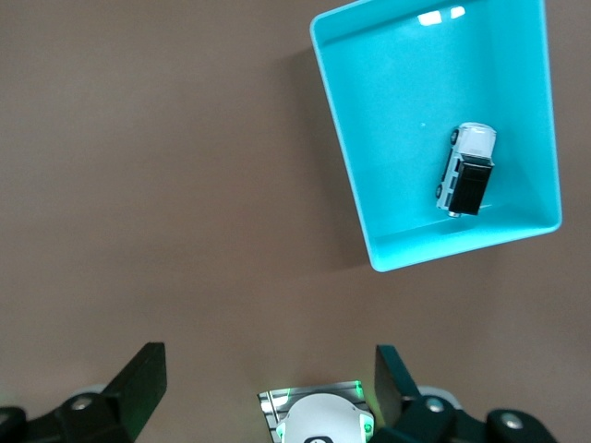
Going by depth from the camera, is the spot at pixel 86,359 the nearer one relative to the spot at pixel 358,277?
Answer:
nope
Could you check if the spot at pixel 240,239 is closer to the camera than 100 cm?
Answer:
yep
Work out how far the spot at pixel 295,230 is from the camera's viewpoint.
Answer:
57.7 cm
What's the depth to the spot at pixel 458,26?
Answer:
47.5 cm
